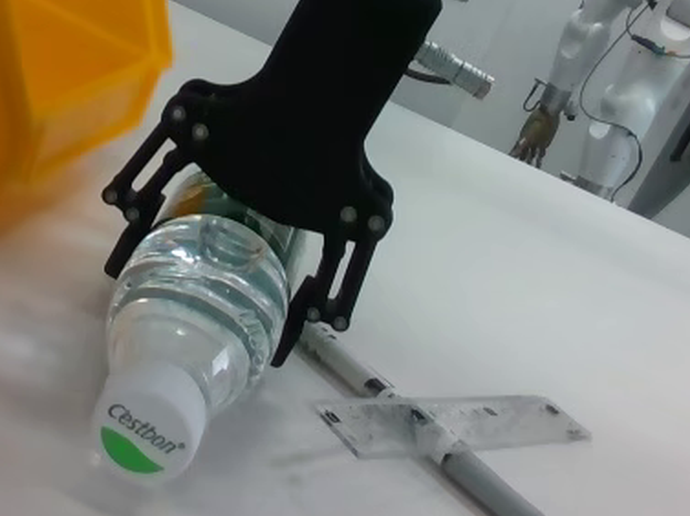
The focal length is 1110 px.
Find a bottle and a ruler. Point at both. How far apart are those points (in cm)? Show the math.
Bottle: pixel (202, 301), depth: about 36.1 cm
Ruler: pixel (458, 427), depth: about 44.7 cm
Offset in the image plane: about 11.8 cm
Depth offset = 44.7 - 36.1 = 8.6 cm
Distance = sqrt(offset in the image plane^2 + depth offset^2) = sqrt(11.8^2 + 8.6^2) = 14.6 cm
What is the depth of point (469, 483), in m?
0.41
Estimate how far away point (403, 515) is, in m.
0.38
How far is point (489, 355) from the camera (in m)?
0.52
